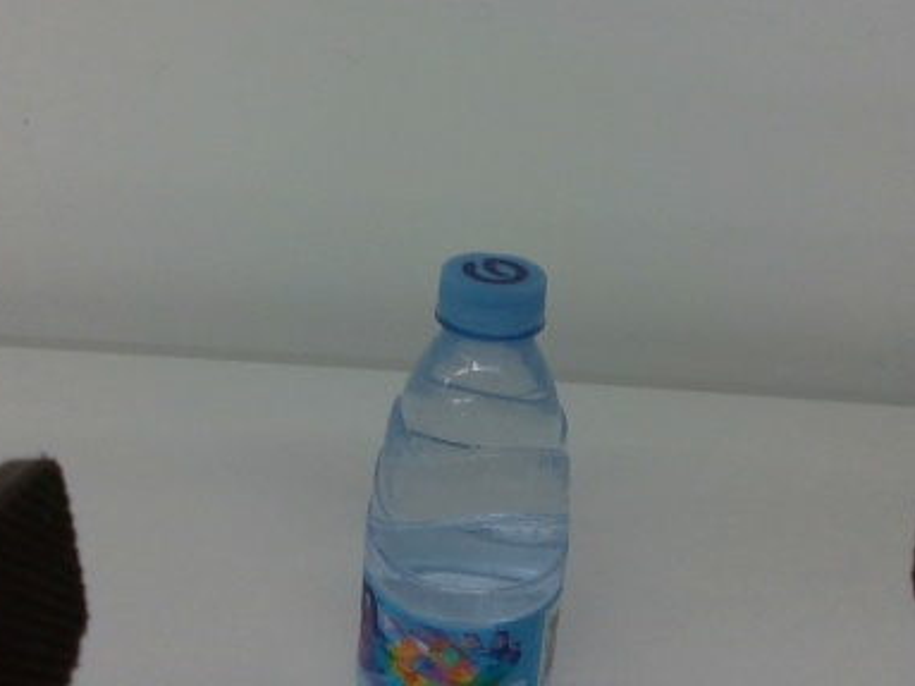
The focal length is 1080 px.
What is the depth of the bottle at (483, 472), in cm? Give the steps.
Physical span ≈ 6.4 cm
Edges: (375, 466), (566, 478)
Apparent span = √((566 − 375)² + (478 − 466)²) = 191 px
Depth = focal length × physical span / apparent span = 1080 × 6.4 / 191 = 36.2 cm
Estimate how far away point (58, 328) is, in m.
0.662
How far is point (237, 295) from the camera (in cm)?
65.7
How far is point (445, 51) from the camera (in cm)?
60.5
